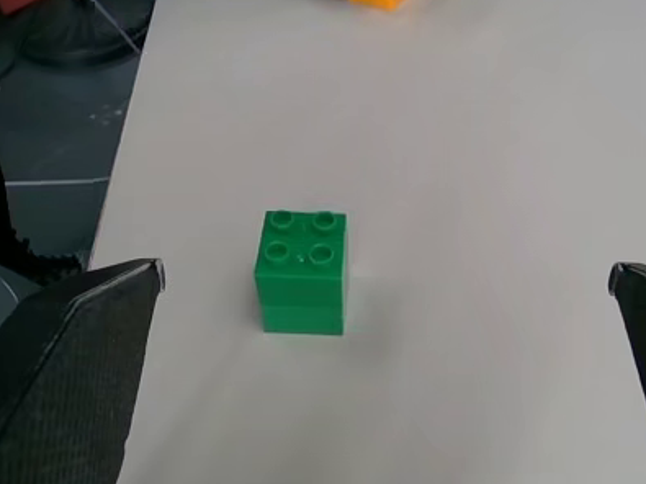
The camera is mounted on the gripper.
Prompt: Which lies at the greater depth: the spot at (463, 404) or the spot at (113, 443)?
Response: the spot at (463, 404)

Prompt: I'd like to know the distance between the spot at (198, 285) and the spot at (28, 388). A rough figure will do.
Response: approximately 20 centimetres

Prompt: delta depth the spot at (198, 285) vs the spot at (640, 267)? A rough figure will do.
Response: approximately 17 centimetres

